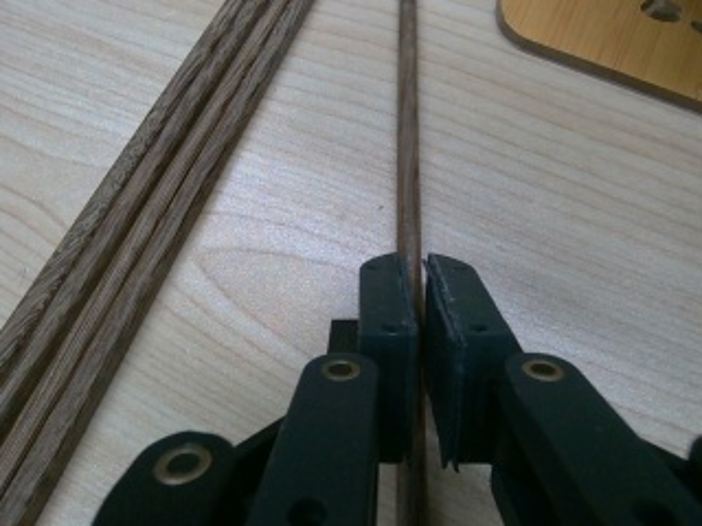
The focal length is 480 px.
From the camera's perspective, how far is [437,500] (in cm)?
8.6

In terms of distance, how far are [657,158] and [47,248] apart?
159 mm

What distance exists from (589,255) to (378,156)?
5.9 centimetres

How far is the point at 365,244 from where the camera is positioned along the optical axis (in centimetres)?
11.9

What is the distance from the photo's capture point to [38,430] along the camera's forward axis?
107mm

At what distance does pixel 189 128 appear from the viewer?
129mm

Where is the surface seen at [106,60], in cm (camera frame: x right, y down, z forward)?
(-7.1, -5.9, 14.0)

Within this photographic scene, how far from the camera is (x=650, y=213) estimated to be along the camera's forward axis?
11.6cm

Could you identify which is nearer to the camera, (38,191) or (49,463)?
(49,463)

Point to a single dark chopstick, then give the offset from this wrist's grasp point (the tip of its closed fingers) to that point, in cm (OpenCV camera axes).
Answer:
(411,141), offset (0.2, -3.9, 1.4)

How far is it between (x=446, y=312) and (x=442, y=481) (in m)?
0.031

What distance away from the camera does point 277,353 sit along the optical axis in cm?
11.2

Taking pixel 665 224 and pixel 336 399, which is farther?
pixel 665 224

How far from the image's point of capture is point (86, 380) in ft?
0.358

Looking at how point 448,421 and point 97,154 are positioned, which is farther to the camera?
point 97,154

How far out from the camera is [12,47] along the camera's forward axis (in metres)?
0.144

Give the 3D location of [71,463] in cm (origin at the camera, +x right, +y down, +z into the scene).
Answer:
(-6.3, 4.5, 10.9)
